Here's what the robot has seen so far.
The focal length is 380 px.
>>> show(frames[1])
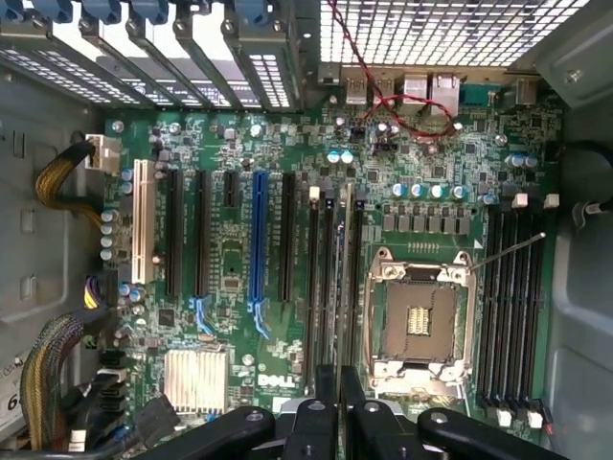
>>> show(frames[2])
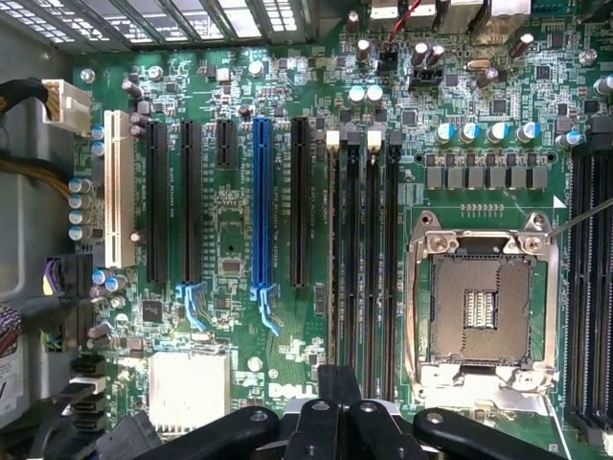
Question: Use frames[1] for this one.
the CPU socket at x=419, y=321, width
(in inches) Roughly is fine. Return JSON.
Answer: {"result_in": 3}

